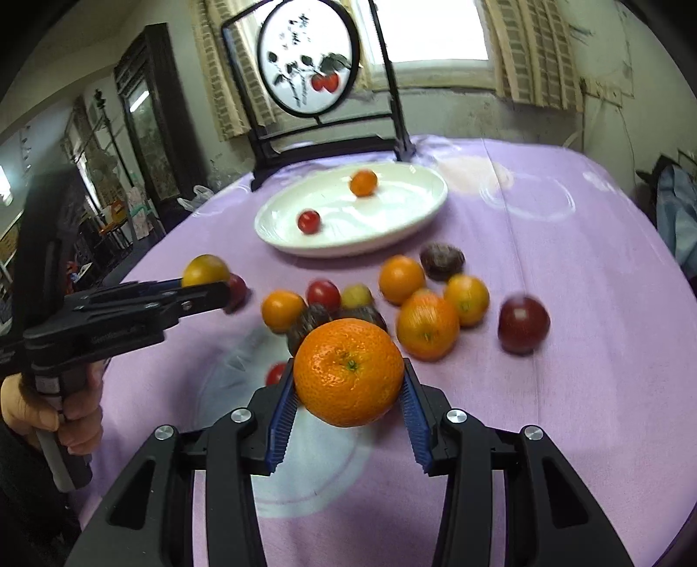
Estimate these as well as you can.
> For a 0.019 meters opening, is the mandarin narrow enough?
no
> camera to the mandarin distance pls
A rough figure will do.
Close to 0.09 meters.
